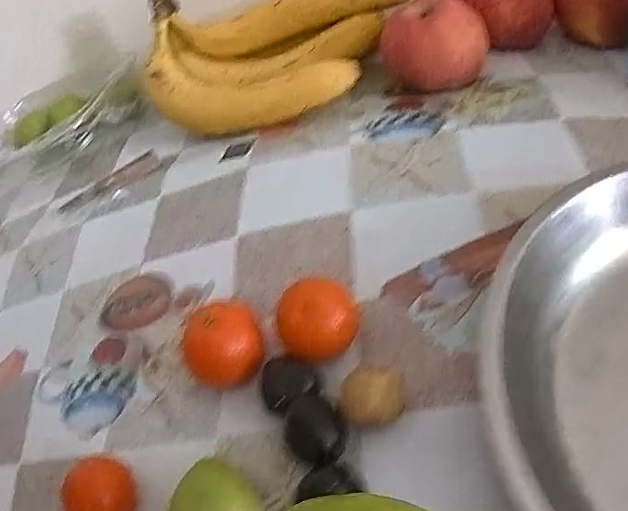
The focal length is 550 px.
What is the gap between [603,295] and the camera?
0.720 ft

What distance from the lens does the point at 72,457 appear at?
25.2 cm

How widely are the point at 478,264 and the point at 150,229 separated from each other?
0.691ft

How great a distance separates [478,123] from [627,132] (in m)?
0.09

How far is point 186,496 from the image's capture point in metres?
0.18

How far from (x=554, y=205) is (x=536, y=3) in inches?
8.83

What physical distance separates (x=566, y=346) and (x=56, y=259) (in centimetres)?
33.7

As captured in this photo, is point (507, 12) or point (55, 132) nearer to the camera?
point (507, 12)

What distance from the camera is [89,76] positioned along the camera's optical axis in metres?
0.50

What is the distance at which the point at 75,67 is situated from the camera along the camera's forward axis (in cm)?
50.4

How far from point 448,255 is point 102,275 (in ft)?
0.71

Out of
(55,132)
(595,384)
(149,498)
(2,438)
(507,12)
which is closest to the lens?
(595,384)

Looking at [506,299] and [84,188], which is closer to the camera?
[506,299]

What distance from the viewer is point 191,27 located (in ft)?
1.35

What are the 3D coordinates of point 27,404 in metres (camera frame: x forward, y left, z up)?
(0.290, 0.175, -0.077)

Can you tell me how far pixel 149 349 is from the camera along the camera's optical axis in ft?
0.93

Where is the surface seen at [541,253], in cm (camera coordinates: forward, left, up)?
(21.5, -9.4, 0.4)

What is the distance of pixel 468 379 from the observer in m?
0.21

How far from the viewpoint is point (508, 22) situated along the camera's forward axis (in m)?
0.36

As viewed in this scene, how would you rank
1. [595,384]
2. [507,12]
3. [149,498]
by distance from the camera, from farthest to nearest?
1. [507,12]
2. [149,498]
3. [595,384]

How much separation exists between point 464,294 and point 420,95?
182 millimetres

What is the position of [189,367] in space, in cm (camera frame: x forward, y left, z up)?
(23.7, 5.6, -4.8)

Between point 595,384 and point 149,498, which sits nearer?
point 595,384
